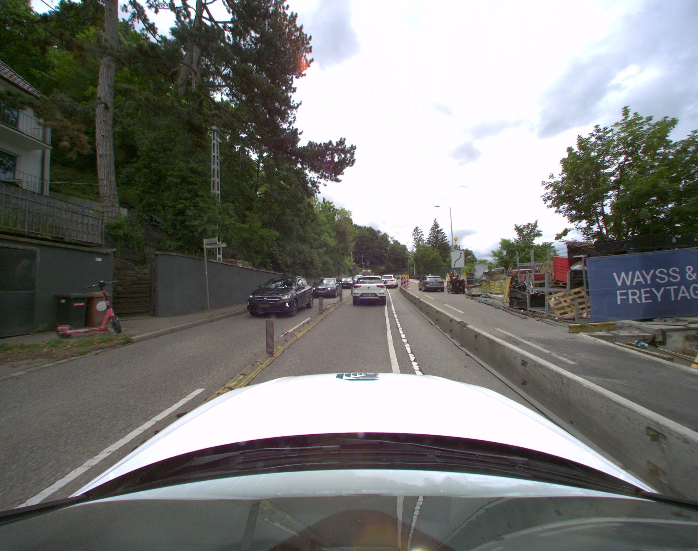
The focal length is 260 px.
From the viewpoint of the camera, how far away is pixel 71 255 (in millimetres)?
7038

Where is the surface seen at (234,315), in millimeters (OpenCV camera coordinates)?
(-4510, 1579, 9911)

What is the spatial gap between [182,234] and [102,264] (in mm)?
3567

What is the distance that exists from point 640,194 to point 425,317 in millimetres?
9513

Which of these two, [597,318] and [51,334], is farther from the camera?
[597,318]

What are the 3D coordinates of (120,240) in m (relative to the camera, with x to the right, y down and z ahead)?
(-9.17, -1.30, 10.27)

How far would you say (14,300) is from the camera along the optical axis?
5939 mm

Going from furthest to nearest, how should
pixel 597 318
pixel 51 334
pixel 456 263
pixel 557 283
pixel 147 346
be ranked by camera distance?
pixel 456 263
pixel 557 283
pixel 597 318
pixel 51 334
pixel 147 346

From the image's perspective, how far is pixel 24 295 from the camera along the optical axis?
6050 mm

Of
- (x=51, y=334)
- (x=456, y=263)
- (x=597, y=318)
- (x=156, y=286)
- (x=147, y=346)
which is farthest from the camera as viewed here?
(x=456, y=263)

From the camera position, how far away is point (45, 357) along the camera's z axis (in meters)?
4.80

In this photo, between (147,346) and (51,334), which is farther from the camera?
(51,334)

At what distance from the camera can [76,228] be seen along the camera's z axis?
7.35 metres

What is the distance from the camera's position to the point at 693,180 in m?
10.6

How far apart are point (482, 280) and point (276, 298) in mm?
14660

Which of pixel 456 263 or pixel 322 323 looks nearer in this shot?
pixel 322 323

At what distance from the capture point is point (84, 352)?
5063mm

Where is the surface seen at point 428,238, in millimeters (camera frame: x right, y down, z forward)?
(22671, -10639, 79538)

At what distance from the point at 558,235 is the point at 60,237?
879 inches

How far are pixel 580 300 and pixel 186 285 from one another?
13933 mm

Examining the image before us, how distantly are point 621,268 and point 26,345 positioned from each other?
14.1 meters

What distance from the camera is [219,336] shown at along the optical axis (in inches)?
262

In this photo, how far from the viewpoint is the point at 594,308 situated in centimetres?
730
